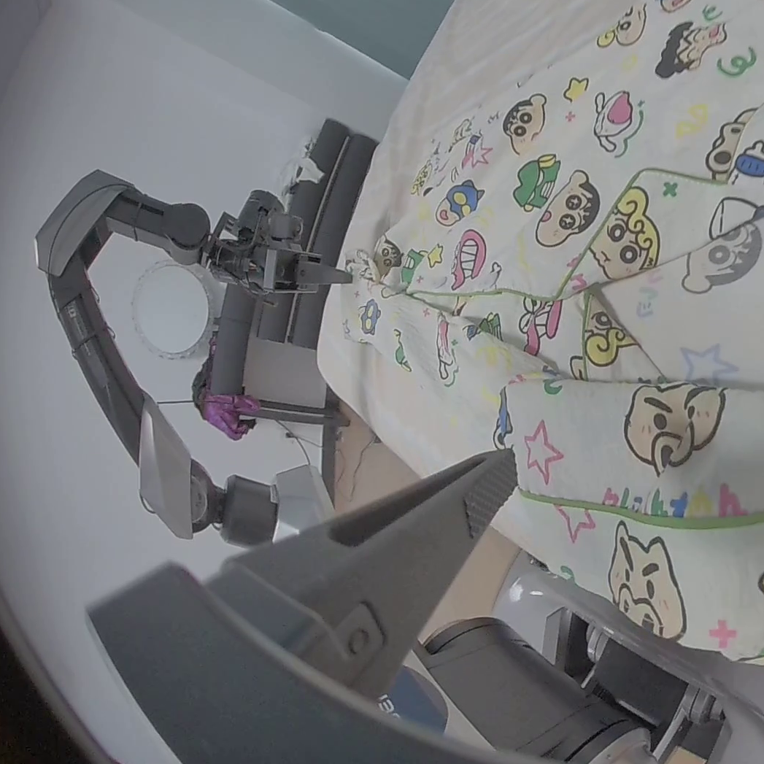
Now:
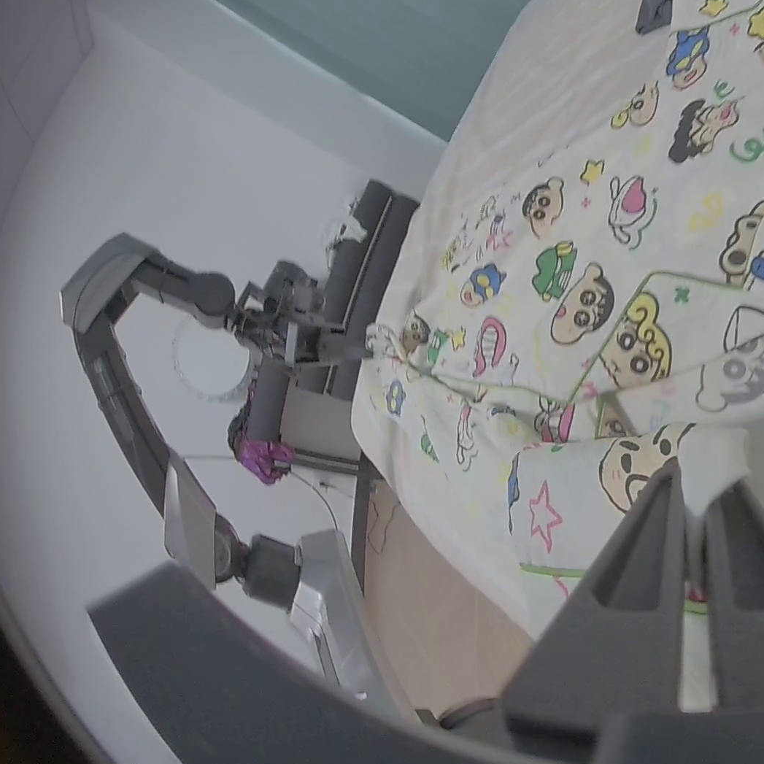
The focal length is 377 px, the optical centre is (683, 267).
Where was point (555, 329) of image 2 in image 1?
[540, 233]
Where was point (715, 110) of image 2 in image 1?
[703, 31]
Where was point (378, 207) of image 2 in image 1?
[335, 147]
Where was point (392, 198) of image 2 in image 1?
[349, 138]
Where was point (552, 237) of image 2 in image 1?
[533, 151]
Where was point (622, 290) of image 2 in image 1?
[609, 192]
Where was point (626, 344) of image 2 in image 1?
[616, 235]
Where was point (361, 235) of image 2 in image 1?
[318, 176]
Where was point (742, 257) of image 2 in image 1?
[727, 156]
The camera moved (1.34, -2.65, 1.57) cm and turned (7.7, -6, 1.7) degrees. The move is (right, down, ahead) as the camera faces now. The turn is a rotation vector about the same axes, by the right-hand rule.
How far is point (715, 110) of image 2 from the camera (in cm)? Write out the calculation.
In image 1: (703, 31)
Lens distortion: too large to triangulate
Depth by eye ~ 21.9 cm
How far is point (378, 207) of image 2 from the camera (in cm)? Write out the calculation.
In image 1: (335, 147)
Lens distortion: too large to triangulate
Depth by eye ~ 178.7 cm
